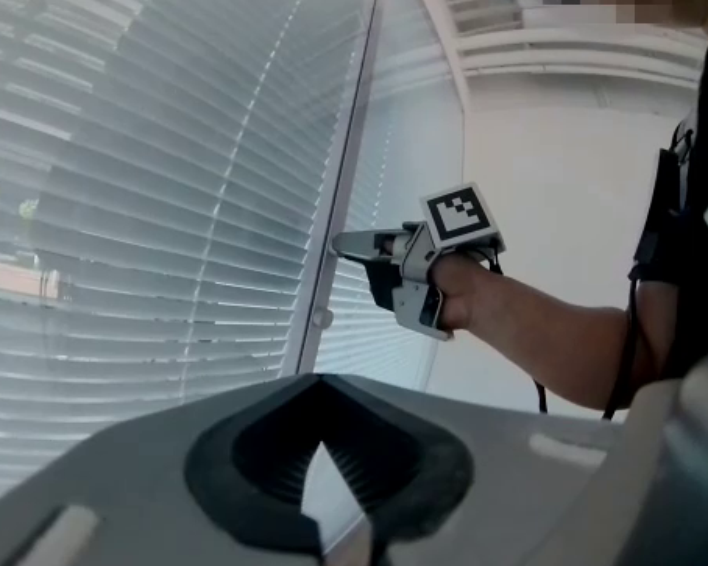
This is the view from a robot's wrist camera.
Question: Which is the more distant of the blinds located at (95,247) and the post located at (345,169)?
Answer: The post.

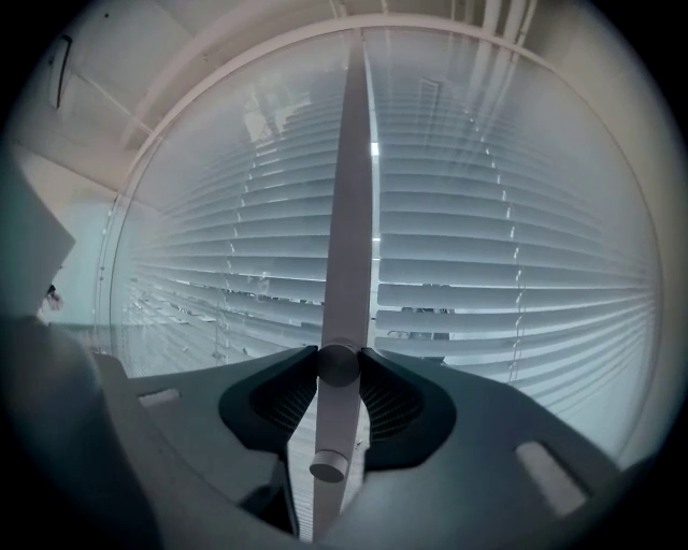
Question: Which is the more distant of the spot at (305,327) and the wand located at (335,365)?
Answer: The spot at (305,327).

